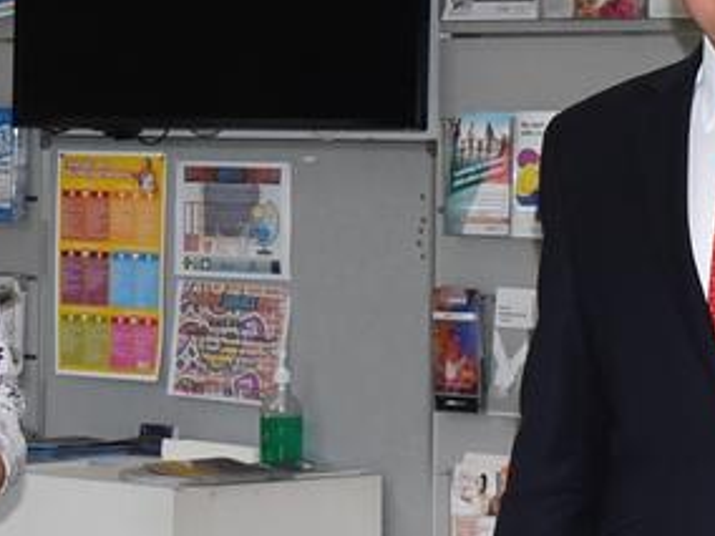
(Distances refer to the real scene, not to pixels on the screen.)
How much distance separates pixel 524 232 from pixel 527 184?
0.08 metres

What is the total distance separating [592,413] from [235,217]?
246 centimetres

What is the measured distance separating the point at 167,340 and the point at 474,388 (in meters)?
0.70

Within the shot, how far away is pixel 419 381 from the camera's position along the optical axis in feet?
14.3

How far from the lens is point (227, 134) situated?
4514mm

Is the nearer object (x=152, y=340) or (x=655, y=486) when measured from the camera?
(x=655, y=486)

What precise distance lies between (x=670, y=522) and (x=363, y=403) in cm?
239

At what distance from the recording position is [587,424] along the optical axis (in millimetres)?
2153

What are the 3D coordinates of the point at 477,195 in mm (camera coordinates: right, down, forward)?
(208, -127, 4259)

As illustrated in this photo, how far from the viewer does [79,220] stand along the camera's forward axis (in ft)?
15.6

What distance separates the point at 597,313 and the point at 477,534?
2194 mm

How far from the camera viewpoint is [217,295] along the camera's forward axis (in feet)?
15.0

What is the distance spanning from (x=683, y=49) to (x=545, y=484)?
2.07 metres

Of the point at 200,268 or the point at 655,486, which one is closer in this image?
the point at 655,486

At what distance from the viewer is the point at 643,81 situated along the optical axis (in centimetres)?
221

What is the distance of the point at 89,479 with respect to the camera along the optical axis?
421cm

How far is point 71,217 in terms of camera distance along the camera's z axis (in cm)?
476

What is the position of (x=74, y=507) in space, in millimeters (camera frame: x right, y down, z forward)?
(-493, 416, 4217)

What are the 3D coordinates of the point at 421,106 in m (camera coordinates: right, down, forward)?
(0.11, -0.28, 4.24)

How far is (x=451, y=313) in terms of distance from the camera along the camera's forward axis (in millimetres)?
4277
